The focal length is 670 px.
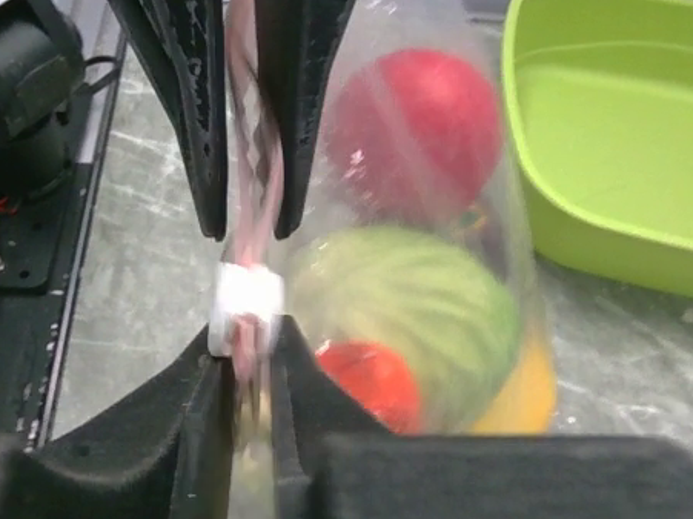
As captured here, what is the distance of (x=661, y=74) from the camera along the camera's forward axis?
639mm

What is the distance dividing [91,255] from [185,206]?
0.078 metres

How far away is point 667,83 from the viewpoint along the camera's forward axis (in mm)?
642

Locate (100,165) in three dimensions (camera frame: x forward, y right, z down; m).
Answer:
(0.490, -0.188, -0.072)

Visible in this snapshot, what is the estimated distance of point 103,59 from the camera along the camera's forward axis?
53.2 centimetres

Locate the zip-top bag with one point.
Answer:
(429,34)

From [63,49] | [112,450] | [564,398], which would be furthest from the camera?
[564,398]

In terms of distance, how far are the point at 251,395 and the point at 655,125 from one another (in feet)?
1.935

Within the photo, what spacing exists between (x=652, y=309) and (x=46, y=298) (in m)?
0.424

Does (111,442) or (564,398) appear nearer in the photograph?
(111,442)

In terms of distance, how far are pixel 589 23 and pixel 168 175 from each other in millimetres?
396

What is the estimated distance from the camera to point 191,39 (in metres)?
0.125

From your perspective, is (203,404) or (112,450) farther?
(203,404)

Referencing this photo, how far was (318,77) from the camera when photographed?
13.7cm

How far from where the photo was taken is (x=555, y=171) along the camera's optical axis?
1.853 ft

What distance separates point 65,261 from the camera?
43.7 centimetres

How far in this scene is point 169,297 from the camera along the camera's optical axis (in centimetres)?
44.0

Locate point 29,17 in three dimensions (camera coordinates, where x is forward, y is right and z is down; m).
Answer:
(0.362, -0.182, -0.139)
